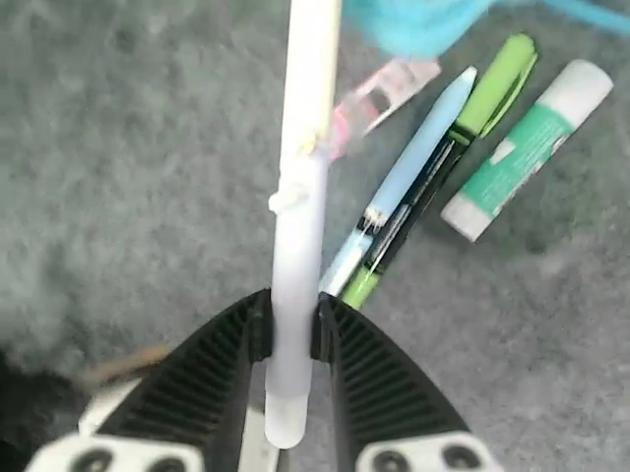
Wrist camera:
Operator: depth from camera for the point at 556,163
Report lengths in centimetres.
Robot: 20.2 cm
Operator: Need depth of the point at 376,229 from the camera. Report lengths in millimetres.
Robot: 200 mm
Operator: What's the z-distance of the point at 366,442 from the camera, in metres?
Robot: 0.081 m
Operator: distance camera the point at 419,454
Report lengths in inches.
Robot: 2.9 in
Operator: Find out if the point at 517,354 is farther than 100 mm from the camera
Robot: yes
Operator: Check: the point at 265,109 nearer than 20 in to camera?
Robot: yes
